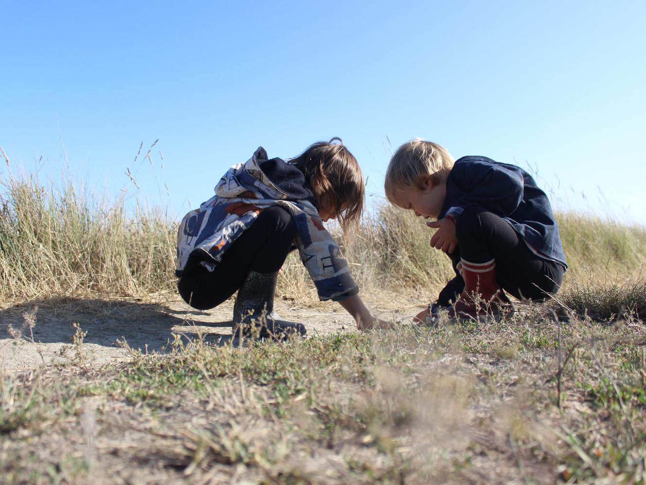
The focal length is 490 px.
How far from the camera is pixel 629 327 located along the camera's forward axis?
2119mm

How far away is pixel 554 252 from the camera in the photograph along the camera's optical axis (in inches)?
105

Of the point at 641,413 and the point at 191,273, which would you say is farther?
the point at 191,273

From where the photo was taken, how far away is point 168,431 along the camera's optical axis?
106 cm

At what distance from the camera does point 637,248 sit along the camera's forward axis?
24.6ft

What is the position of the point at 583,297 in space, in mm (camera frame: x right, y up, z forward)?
(1509, -319, 2879)

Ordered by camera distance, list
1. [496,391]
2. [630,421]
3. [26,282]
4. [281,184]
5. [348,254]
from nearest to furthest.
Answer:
[630,421] → [496,391] → [281,184] → [26,282] → [348,254]

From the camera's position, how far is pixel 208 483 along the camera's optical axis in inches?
34.4

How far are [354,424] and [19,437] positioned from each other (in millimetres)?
711

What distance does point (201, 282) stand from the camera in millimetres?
2642

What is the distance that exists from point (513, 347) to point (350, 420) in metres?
0.85

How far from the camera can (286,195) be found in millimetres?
2604

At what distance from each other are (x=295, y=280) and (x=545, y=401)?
3028 mm

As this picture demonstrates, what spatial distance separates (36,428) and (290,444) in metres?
0.56

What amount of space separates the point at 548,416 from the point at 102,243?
3247 mm

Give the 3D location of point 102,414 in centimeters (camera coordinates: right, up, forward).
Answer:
(-52, -41, 117)

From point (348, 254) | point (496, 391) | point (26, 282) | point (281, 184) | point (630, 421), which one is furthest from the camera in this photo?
point (348, 254)

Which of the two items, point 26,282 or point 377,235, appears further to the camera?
point 377,235

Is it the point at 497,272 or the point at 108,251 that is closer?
the point at 497,272

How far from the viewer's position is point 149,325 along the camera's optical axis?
294 centimetres

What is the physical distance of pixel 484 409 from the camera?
124 cm

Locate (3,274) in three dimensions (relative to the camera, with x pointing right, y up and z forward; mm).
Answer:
(-2121, -211, 3255)

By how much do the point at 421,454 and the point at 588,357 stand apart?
980mm
